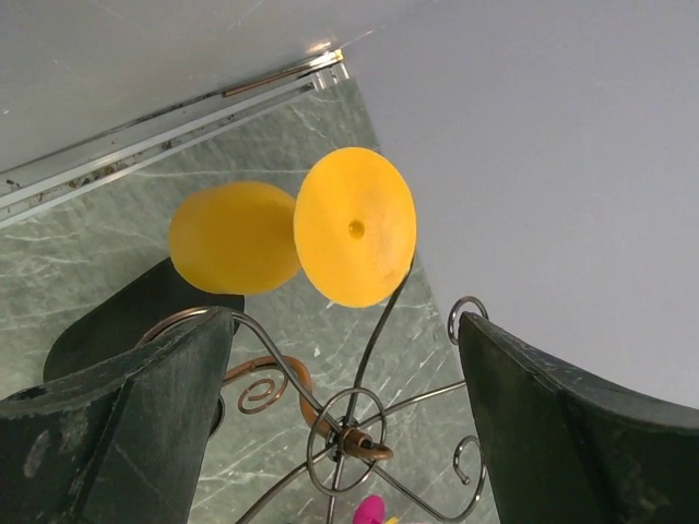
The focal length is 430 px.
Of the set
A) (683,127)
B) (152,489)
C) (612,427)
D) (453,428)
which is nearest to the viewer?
(612,427)

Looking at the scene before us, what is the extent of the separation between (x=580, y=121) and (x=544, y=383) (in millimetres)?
483

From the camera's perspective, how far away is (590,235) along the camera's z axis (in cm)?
53.6

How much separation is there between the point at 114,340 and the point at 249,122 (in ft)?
0.976

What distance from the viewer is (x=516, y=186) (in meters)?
0.570

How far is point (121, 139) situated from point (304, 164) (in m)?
0.229

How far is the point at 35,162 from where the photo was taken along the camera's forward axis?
1.345 ft

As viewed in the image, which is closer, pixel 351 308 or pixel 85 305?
pixel 85 305

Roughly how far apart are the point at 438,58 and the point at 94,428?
0.581m

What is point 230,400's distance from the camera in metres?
0.527

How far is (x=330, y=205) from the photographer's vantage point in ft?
0.639

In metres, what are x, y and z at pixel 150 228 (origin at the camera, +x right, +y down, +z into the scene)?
(-0.213, -0.039, 0.458)

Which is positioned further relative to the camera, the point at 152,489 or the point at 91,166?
the point at 91,166

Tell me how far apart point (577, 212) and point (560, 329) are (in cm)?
20.2

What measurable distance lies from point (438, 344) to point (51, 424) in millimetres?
797

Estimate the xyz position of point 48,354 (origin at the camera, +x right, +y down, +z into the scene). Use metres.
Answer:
(-0.276, 0.082, 0.390)

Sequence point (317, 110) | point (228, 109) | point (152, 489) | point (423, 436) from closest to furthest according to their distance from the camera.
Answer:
point (152, 489), point (228, 109), point (317, 110), point (423, 436)

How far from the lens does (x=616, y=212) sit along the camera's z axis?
1.634 ft

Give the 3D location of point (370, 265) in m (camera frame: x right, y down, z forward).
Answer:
(0.011, 0.000, 0.205)

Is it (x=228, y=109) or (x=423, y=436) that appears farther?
(x=423, y=436)

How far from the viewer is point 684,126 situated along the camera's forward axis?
41.2 cm

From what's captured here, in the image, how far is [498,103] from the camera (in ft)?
1.726

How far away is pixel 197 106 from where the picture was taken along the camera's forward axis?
0.514 metres
